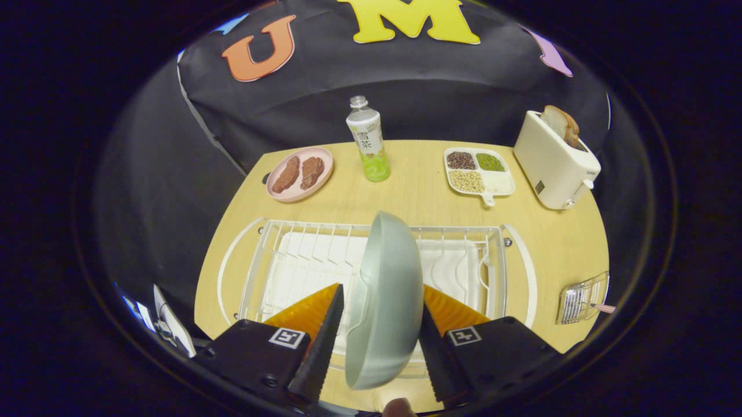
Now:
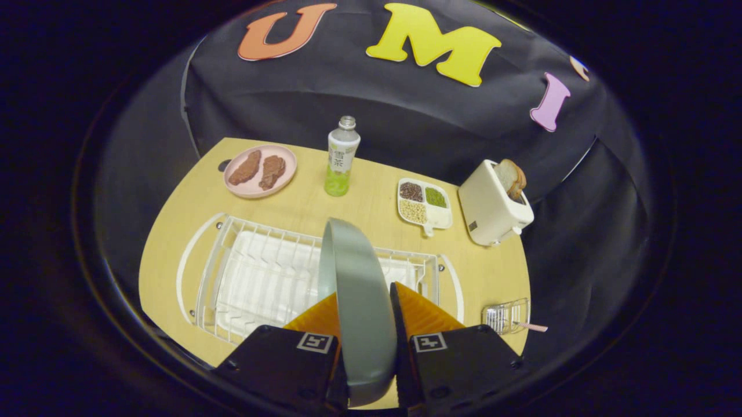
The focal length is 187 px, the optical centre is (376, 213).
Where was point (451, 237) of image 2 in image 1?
[516, 203]
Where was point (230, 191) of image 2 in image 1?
[275, 199]
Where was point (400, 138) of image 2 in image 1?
[432, 110]
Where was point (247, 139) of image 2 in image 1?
[285, 150]
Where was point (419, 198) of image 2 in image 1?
[471, 165]
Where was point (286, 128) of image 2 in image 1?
[316, 130]
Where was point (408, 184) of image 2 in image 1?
[456, 153]
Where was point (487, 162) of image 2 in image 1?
[531, 113]
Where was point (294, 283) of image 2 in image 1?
[345, 278]
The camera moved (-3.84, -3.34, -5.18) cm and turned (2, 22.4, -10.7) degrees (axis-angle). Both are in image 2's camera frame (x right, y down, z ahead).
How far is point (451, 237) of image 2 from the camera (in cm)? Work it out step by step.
In image 1: (516, 203)
Lens distortion: too large to triangulate
Depth by eye ≈ 48.0 cm
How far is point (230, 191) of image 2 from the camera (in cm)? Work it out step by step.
In image 1: (275, 199)
Lens distortion: too large to triangulate
Depth by eye ≈ 37.5 cm
